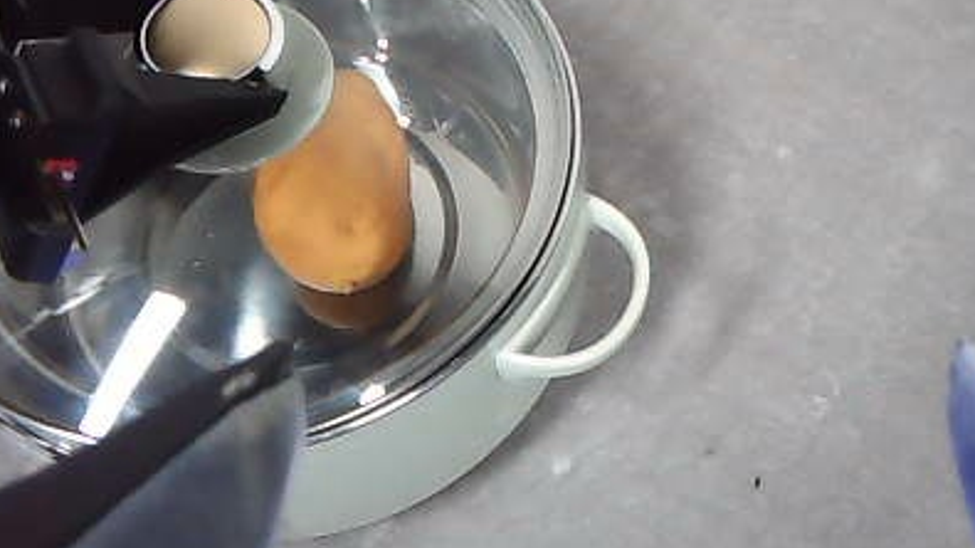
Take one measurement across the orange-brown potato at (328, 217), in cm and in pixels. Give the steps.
Actual size: about 7.1 cm
Edges: (285, 270), (402, 129)
Apparent size = sqrt((402 - 285)^2 + (270 - 129)^2) = 183 px
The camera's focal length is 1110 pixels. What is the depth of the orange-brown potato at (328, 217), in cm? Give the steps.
Depth = focal length * actual size / apparent size = 1110 * 7.1 / 183 = 43.1 cm
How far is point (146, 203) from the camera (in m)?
0.481
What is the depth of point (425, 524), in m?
0.472
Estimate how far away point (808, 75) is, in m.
0.593
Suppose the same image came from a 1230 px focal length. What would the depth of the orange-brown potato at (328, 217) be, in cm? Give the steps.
Depth = focal length * actual size / apparent size = 1230 * 7.1 / 183 = 47.7 cm
